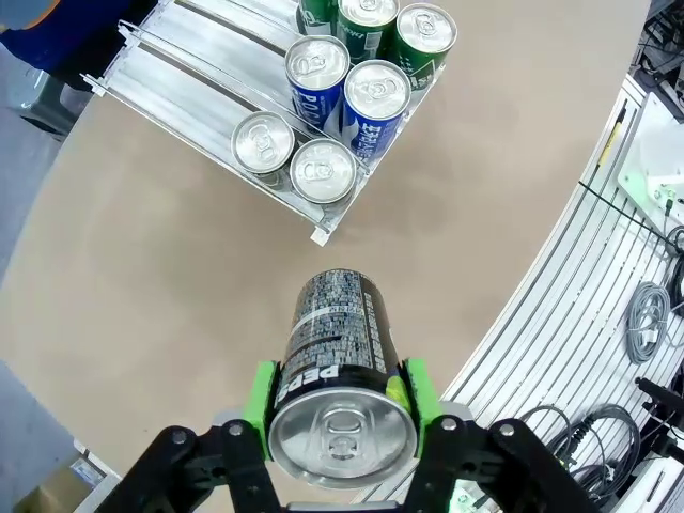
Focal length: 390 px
Input: Out of the spot at pixel (331,450) and the spot at pixel (268,94), which one is the farther away?
Output: the spot at pixel (268,94)
Input: the spot at pixel (238,435) or the spot at pixel (285,491) nearer to camera
Output: the spot at pixel (238,435)
Input: Any idea how far the spot at pixel (291,238) is from the spot at pixel (244,321)? (Unit: centimetres) Roughly is fine. Say it as you would aloud.
Output: eleven centimetres
